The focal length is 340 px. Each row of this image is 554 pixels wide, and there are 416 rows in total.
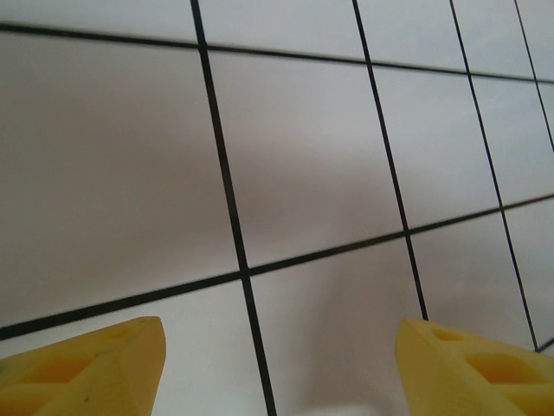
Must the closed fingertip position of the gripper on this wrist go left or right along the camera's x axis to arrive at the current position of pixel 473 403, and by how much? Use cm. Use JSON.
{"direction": "right", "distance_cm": 3.3}

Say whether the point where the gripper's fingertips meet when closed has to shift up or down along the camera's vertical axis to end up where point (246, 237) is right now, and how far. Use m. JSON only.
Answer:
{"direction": "up", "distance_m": 0.022}

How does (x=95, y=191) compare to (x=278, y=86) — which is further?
(x=278, y=86)

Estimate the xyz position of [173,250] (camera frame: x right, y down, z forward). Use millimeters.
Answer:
(-39, 16, 131)

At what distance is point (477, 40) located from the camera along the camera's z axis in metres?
0.260

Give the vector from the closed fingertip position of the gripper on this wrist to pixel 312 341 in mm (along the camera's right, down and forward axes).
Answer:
(15, 25, 59)

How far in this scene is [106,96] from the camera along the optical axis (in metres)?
0.128

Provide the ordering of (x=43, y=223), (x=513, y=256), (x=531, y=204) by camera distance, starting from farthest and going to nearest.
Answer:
(x=531, y=204) > (x=513, y=256) > (x=43, y=223)

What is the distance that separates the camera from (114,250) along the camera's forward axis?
0.397 feet

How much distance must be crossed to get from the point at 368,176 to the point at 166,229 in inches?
4.28

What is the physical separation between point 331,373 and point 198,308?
7.0 centimetres

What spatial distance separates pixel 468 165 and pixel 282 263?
0.158m

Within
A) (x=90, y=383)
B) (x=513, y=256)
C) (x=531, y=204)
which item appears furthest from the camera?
(x=531, y=204)

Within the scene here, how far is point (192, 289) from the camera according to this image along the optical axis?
0.432 ft

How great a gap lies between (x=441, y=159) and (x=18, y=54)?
21.9 centimetres

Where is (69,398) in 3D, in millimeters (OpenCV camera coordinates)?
(-34, 31, 56)

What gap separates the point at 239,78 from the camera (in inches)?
6.14

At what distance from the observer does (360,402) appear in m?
0.159

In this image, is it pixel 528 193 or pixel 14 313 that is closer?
pixel 14 313

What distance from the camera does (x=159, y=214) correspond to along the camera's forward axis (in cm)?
13.0

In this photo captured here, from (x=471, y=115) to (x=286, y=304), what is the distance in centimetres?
19.3

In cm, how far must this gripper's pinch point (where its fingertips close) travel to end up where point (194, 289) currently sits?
5.0

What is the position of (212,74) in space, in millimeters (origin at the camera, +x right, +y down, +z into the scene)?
(-28, -59, 150)

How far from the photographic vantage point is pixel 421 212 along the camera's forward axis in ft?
0.653

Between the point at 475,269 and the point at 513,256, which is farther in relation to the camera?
the point at 513,256

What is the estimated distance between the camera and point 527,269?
243mm

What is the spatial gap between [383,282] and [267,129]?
0.320 feet
